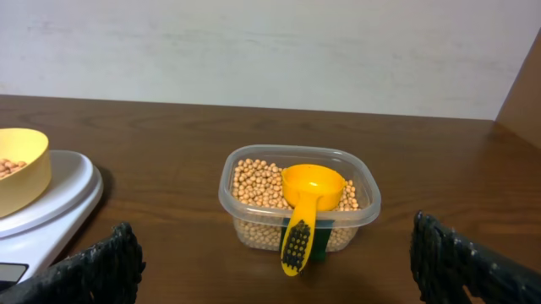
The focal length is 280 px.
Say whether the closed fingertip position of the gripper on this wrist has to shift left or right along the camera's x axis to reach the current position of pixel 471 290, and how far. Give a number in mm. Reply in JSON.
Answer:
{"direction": "right", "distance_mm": 46}

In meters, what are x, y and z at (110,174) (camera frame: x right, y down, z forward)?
(-0.223, 0.034, 0.386)

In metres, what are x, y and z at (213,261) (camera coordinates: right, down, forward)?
(-0.056, 0.113, 0.279)

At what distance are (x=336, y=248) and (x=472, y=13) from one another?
0.545m

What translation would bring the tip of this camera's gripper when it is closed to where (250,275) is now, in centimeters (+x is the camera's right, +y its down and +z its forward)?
(-1.7, 8.8, 17.3)

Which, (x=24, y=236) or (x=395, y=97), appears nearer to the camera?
(x=24, y=236)

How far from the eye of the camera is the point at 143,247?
287mm

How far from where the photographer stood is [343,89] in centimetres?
59.6

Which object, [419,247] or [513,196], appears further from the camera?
[513,196]

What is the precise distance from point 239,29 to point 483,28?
48.2cm

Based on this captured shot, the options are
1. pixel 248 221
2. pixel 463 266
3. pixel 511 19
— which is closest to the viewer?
pixel 463 266

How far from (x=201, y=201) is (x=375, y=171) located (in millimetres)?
274

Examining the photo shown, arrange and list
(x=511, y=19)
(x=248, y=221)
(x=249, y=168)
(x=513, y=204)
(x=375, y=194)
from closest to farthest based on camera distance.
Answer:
(x=248, y=221), (x=375, y=194), (x=249, y=168), (x=513, y=204), (x=511, y=19)

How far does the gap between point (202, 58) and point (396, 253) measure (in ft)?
1.570

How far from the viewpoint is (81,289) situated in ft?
0.227

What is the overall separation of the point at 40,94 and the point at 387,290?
73.1cm

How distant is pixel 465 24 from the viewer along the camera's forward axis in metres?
0.534

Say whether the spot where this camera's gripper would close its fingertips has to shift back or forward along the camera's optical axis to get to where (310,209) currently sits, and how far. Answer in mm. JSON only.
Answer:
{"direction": "forward", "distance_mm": 146}

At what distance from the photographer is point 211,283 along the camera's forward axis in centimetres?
25.9

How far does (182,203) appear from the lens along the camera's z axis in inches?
13.61

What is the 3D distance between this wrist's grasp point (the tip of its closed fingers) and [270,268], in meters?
0.200

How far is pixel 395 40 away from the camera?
545 mm

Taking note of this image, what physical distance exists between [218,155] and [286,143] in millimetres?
126

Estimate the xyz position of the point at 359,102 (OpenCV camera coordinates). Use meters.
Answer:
(0.205, -0.107, 0.613)

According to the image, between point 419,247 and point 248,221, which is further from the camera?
point 248,221

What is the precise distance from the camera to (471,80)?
592 mm

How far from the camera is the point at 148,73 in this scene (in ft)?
1.856
